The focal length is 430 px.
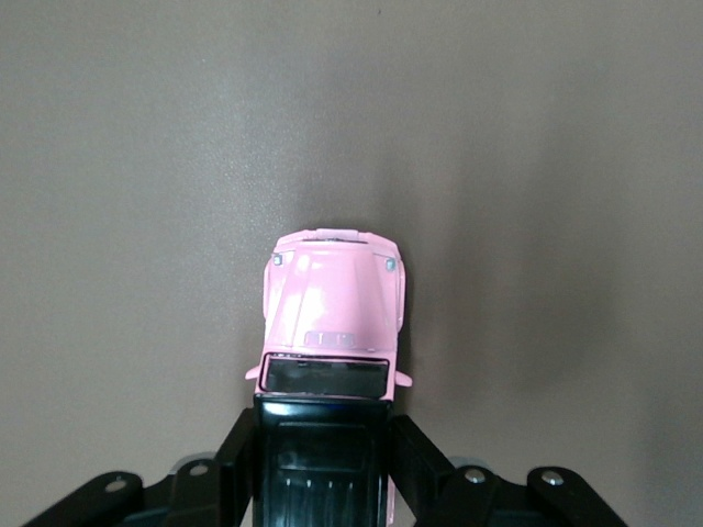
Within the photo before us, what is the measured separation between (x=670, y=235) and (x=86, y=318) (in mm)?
243

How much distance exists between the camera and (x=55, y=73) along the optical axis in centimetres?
16.7

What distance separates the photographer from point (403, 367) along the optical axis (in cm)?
17.8

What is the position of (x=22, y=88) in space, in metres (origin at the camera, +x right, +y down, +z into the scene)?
(-0.131, -0.071, 0.167)

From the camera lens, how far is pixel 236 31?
16.5 centimetres

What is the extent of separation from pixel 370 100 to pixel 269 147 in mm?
44

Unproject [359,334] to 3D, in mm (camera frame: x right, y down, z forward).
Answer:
(2, 21, 135)

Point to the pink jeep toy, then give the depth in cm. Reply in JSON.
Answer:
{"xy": [332, 317], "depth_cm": 13.6}

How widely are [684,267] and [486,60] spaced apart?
11.7 centimetres

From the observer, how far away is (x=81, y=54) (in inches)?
6.54

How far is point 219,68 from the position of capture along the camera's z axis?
16.7 cm

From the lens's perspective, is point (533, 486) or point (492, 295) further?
point (492, 295)

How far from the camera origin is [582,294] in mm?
175

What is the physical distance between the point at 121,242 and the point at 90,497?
0.10m

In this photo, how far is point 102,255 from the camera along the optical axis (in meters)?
0.17

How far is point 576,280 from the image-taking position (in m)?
0.17
